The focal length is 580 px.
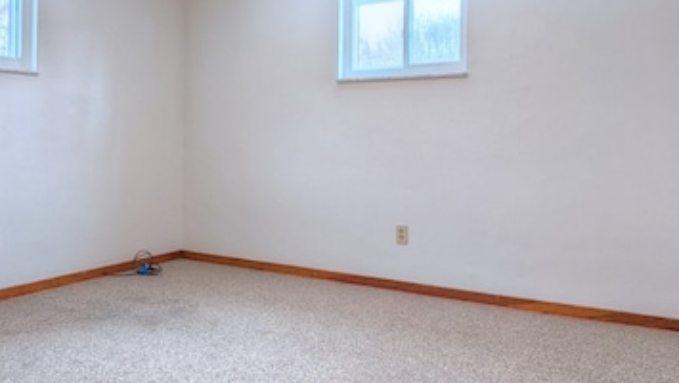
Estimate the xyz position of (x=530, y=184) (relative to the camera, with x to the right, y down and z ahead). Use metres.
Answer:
(1.12, -0.04, 3.44)

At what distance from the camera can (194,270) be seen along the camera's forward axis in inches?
171

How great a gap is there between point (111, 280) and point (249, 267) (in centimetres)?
101

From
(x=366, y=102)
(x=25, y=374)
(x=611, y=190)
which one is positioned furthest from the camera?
(x=366, y=102)

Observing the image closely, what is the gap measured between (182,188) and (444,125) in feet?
7.55

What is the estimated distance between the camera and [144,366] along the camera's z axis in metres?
2.48

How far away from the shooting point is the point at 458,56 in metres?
3.66

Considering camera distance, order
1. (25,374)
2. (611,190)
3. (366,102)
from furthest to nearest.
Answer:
(366,102)
(611,190)
(25,374)

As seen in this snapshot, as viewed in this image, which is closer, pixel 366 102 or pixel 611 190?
pixel 611 190

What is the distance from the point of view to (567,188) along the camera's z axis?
11.0 ft

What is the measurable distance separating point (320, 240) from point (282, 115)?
97 centimetres

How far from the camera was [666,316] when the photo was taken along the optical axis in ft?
10.3

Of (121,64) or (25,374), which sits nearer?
(25,374)

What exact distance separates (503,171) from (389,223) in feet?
2.75

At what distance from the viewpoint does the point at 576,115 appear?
10.8ft

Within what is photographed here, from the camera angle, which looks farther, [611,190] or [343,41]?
[343,41]

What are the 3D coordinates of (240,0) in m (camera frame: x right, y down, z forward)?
(-0.78, -1.49, 4.43)

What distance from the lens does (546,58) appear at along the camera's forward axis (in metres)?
3.36

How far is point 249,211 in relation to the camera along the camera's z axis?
450 cm

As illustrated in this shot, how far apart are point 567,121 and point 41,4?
334 cm

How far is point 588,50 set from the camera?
3.24 m

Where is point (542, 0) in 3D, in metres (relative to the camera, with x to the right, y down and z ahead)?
(1.17, -1.10, 3.35)

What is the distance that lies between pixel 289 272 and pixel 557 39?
2393mm
